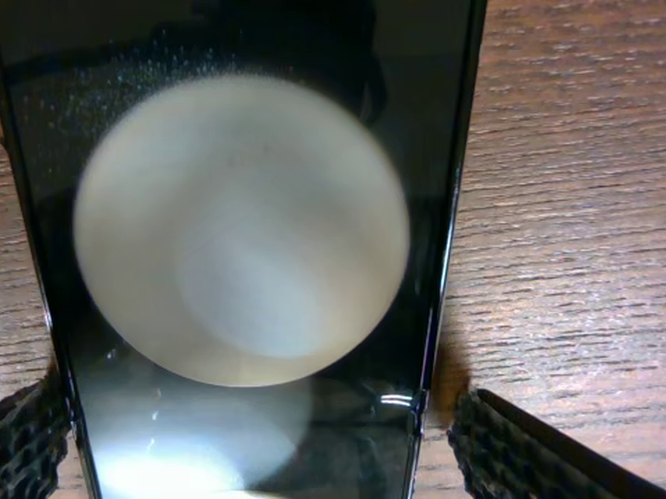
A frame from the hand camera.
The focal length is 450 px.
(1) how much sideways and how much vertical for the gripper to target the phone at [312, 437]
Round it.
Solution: 1 centimeter right, then 1 centimeter down
